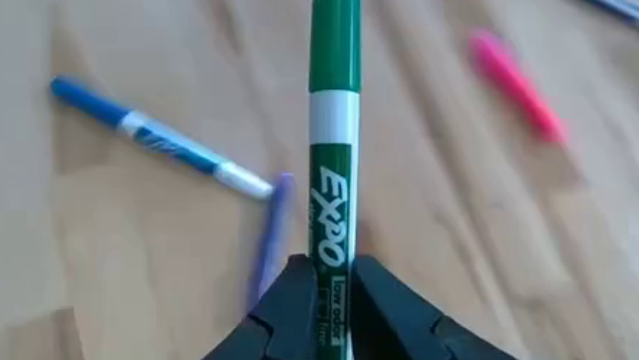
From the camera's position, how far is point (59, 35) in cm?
27.5

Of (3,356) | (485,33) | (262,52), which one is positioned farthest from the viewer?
(485,33)

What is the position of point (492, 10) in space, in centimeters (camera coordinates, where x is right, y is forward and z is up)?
(12.1, 34.0, 11.9)

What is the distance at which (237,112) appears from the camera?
279mm

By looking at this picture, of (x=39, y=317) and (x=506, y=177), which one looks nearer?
(x=39, y=317)

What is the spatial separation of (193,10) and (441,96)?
0.553 feet

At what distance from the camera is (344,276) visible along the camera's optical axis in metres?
0.095

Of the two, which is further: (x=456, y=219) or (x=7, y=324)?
(x=456, y=219)

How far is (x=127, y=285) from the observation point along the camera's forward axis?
0.235 meters

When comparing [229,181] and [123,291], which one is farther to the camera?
[229,181]

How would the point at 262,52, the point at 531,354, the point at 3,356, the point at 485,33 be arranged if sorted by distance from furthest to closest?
1. the point at 485,33
2. the point at 262,52
3. the point at 531,354
4. the point at 3,356

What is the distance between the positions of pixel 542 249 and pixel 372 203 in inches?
4.16

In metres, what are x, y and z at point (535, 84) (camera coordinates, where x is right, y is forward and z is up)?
(0.144, 0.325, 0.064)

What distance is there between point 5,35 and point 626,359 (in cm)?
40.7

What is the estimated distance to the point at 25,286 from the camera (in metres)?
0.225

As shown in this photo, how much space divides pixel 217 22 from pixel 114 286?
173 millimetres

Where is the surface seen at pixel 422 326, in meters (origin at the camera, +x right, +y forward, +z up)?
(0.015, 0.071, -0.022)

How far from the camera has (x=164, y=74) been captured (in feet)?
0.915

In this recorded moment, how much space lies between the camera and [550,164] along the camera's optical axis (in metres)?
0.305

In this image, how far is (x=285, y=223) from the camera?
0.855ft

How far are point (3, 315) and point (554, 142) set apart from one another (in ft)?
1.095

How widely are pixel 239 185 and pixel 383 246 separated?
88 millimetres

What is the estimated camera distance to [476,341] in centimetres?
6.6
